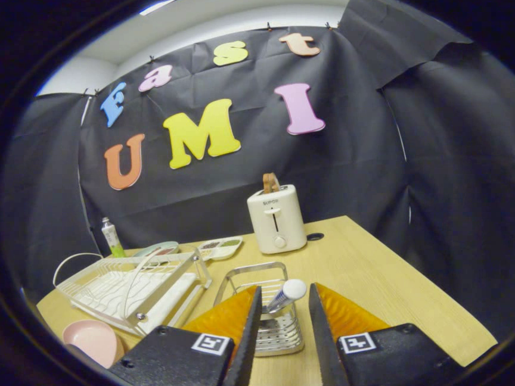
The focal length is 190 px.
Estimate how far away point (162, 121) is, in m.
0.643
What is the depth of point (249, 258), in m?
0.452
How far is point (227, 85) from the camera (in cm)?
62.6
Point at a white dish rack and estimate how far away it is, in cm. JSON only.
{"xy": [134, 289], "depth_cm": 29.1}
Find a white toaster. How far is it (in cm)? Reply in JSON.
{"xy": [274, 206], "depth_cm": 41.8}
